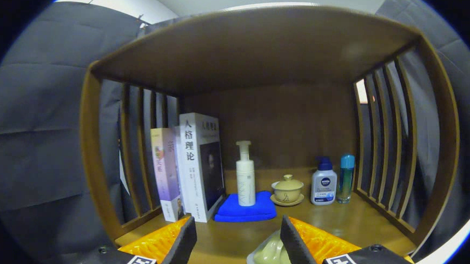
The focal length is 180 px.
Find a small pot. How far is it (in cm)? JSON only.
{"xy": [288, 188], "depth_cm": 40.4}
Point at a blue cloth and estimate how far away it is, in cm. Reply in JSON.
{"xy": [233, 214], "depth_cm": 36.5}
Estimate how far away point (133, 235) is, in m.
0.275
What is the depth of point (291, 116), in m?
0.481
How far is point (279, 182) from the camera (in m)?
0.439
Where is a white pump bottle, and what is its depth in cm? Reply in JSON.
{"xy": [245, 163], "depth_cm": 41.3}
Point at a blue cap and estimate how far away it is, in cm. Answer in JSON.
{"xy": [348, 158], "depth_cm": 36.9}
